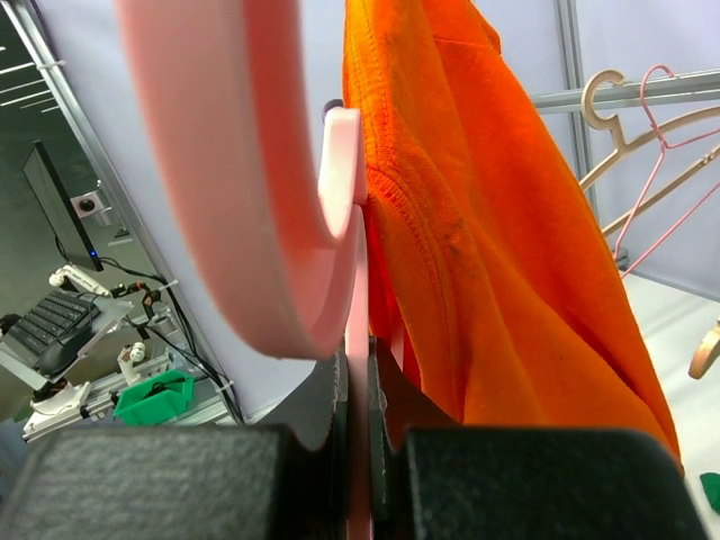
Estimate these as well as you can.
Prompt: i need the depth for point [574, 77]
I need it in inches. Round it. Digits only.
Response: 40

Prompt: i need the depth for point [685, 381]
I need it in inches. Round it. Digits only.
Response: 29

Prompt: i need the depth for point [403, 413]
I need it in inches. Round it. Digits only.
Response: 3

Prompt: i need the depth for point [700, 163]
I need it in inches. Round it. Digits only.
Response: 27

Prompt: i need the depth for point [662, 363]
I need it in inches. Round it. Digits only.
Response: 31

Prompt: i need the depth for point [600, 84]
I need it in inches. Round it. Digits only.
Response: 25

